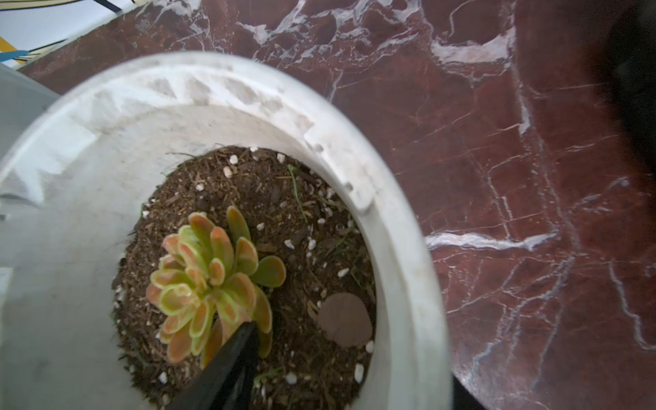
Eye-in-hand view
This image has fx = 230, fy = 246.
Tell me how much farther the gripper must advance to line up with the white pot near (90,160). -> Something like 3.6 cm.
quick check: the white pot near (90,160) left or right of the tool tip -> It's left for the white pot near (90,160).
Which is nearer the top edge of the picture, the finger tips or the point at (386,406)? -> The finger tips are closer to the top edge than the point at (386,406).
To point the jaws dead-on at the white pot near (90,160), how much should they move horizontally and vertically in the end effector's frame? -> Move 10.4 cm left and 5.8 cm up.
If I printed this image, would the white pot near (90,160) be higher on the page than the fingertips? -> Yes.
